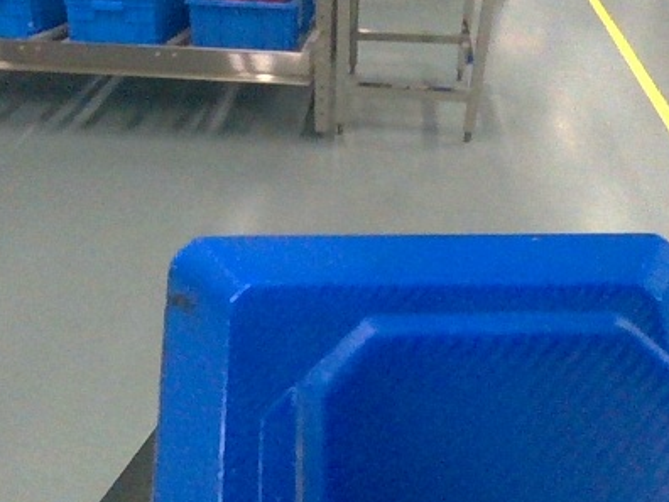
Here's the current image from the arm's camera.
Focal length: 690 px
[request] the camera and the spot at pixel x=266, y=291 less than 0.082 ft apart?
Options: Yes | No
[reply] No
[request] What is the Euclidean distance between the spot at pixel x=120, y=24 and the spot at pixel x=533, y=288?
Options: 8.0 ft | 17.3 ft
[reply] 8.0 ft
[request] Can you tell if the spot at pixel x=58, y=29 is more than 4 ft away from the camera?
Options: No | Yes
[reply] Yes
[request] I'm wondering how far the spot at pixel x=266, y=291 is from the spot at pixel x=5, y=0.
Options: 5.4 ft | 8.6 ft | 13.6 ft | 21.6 ft
[reply] 8.6 ft
[request] Give the depth of the spot at pixel x=5, y=0 relative to the camera.
Options: 4.0 ft | 7.5 ft | 2.1 ft | 1.1 ft
[reply] 7.5 ft
[request] Of the spot at pixel x=320, y=352 and the spot at pixel x=240, y=58, is the latter farther from the camera?
Options: Yes | No
[reply] Yes
[request] The spot at pixel x=533, y=288 closer than 0.4 ft to the lens?
Options: No | Yes
[reply] Yes
